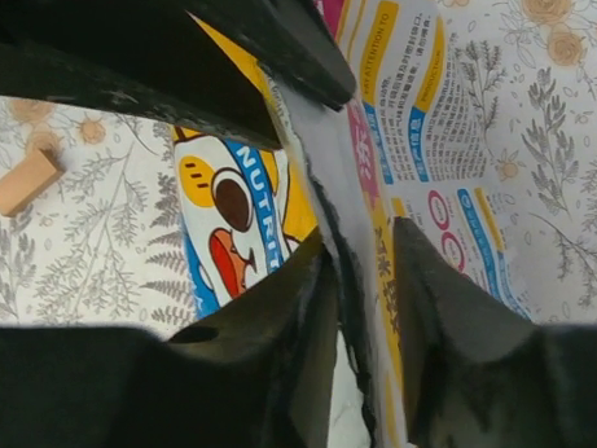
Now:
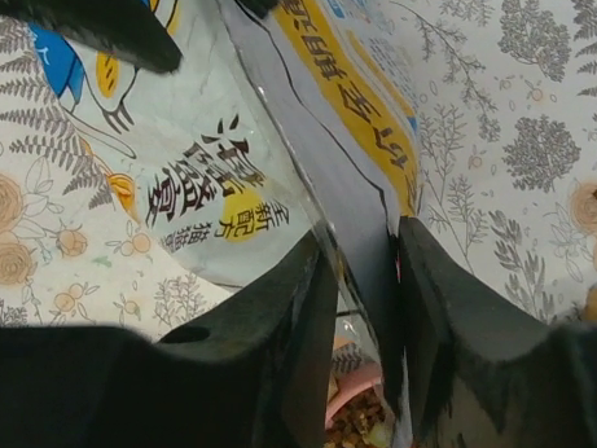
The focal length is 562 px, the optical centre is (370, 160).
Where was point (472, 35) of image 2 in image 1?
out of view
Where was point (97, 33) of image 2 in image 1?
moved
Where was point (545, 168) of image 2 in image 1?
out of view
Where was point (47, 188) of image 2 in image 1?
hidden
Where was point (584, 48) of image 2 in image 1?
out of view
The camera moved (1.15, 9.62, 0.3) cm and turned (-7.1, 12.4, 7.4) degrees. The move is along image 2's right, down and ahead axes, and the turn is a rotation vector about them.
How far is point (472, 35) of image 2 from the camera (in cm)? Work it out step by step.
Same point in image 1: out of view, so can't triangulate
Depth ~ 42.8 cm
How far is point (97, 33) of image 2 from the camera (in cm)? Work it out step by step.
Same point in image 1: it moved, so can't triangulate
Depth ~ 12.1 cm
